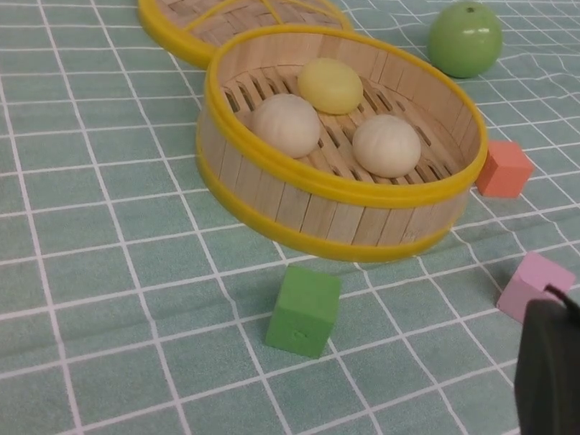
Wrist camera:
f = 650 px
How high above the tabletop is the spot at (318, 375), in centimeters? 0.0
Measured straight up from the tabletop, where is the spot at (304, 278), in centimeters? 3.4
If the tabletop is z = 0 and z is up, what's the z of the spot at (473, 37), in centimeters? 5.5
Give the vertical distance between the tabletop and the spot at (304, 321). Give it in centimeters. 2.8
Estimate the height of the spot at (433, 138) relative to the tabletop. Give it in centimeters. 3.1
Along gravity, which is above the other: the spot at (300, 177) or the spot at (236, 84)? spot at (300, 177)
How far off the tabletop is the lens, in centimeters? 31.0
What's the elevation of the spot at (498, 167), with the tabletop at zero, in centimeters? 3.9
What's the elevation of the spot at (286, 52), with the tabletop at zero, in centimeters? 4.4
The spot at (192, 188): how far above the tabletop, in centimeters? 0.0
